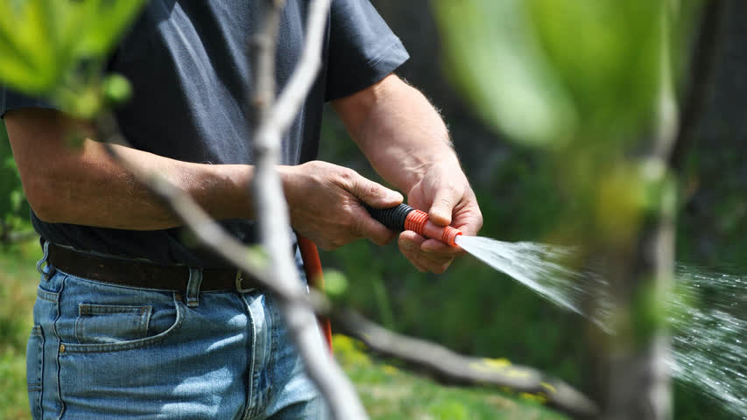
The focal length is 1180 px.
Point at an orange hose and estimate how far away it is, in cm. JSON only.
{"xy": [314, 279], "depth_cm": 139.2}
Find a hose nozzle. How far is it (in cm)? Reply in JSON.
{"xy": [413, 223], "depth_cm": 126.2}
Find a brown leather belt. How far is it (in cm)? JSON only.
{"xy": [142, 273], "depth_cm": 125.6}
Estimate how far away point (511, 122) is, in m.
0.596
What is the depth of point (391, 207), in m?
1.267
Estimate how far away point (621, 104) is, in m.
0.592
